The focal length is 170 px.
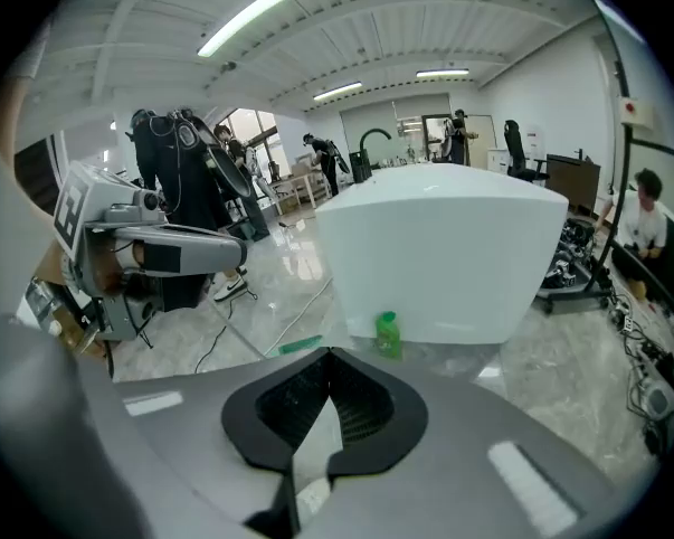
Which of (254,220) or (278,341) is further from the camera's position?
(254,220)

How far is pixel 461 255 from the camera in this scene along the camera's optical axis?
14.51 inches

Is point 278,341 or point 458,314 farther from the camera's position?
point 278,341

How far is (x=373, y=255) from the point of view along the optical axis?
456 millimetres

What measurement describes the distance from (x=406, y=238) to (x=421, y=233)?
0.131 ft

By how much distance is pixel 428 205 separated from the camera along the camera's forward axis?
33.0 centimetres

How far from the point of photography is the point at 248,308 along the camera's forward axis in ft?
3.440

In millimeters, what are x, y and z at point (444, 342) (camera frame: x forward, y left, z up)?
(548, -405, -274)

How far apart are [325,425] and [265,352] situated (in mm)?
439

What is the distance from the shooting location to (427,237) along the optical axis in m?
0.375

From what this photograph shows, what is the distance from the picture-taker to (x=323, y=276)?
3.740ft

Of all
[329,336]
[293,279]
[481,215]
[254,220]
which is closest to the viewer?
[481,215]

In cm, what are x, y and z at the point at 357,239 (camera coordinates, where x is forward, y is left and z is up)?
(44.4, -5.3, 7.9)

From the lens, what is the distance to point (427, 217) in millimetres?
347

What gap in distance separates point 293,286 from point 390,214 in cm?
90.4

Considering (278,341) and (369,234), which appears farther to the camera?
(278,341)

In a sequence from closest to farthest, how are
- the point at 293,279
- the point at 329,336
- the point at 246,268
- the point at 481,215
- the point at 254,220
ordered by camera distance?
the point at 481,215, the point at 329,336, the point at 293,279, the point at 246,268, the point at 254,220

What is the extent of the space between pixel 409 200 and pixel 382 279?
0.235 metres

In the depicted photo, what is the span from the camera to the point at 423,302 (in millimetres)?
491

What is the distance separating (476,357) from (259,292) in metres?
1.284

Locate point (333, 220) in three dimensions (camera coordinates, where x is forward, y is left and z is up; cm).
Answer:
(43.2, 0.9, 12.7)

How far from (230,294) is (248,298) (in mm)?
239

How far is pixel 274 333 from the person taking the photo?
815mm
